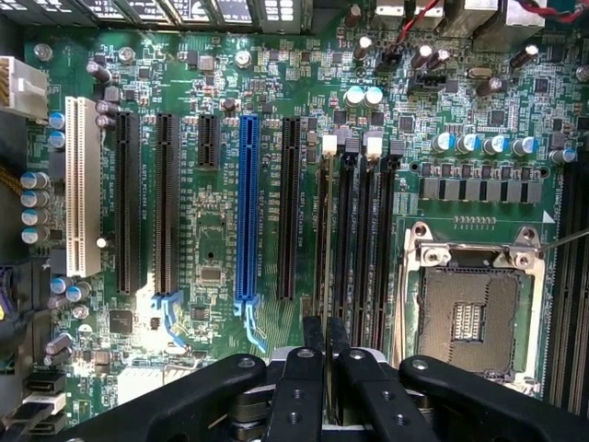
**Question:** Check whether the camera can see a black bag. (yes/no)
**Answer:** no

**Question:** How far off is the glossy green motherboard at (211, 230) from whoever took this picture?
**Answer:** 186 millimetres

